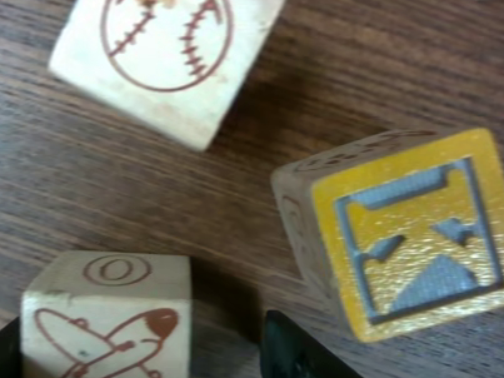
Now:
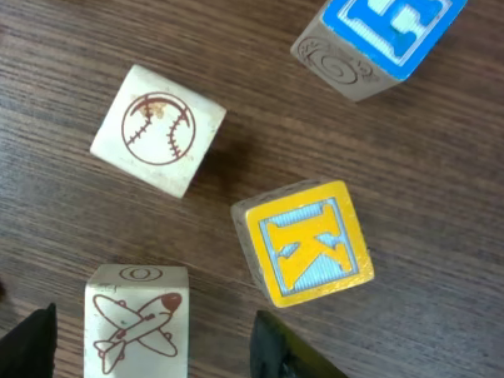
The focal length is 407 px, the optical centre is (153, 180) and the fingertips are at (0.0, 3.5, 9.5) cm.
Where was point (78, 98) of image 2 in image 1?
[43, 0]
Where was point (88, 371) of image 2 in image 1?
out of view
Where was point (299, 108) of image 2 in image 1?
[386, 11]
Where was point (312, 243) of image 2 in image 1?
[424, 236]
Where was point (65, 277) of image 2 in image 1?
[30, 267]
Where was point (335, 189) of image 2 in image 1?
[472, 144]
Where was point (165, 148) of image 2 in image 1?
[178, 61]
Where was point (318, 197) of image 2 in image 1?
[440, 157]
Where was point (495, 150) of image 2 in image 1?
out of view
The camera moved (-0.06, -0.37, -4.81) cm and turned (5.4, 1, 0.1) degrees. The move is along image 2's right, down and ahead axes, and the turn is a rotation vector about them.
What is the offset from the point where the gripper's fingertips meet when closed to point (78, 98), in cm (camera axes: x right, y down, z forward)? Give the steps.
In image 1: (43, 0)
Lens distortion: small
Corrected for the turn = (43, 0) rotated by (-5.4, -1, -0.1) degrees = (39, 44)
Shift in y = 44 - 98 = -54 px
Pixels from centre = 44 - 180 = -136 px
Depth = (focal length * move down - pixels from centre * move ahead) / shift = (407 * (-0.37) - (-136) * (-4.81)) / (-54) = (-150.59 - 654.16) / (-54) = -804.75 / (-54) = 14.9 cm
Right of the camera = (x - centre x) * depth / focal length = (78 - 153) * 14.9 / 407 = -2.7 cm
Down from the camera = (y - centre y) * depth / focal length = (98 - 180) * 14.9 / 407 = -3.0 cm
From the fingertips = (right, down, depth) - fingertips = (-2.7, -3.0, 14.9) - (0.0, 3.5, 9.5) = (-2.7, -6.5, 5.4) cm
If I closed now, would that point be between the fingertips? no
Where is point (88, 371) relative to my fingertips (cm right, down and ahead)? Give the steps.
In image 1: out of view, so can't triangulate
Depth by eye ~ 11.7 cm
Right of the camera = (x - centre x) * depth / focal length = (88 - 153) * 11.7 / 407 = -1.9 cm
Down from the camera = (y - centre y) * depth / focal length = (371 - 180) * 11.7 / 407 = 5.5 cm
From the fingertips = (right, down, depth) - fingertips = (-1.9, 5.5, 11.7) - (0.0, 3.5, 9.5) = (-1.9, 2.0, 2.2) cm
If I closed now, would that point be between the fingertips? no
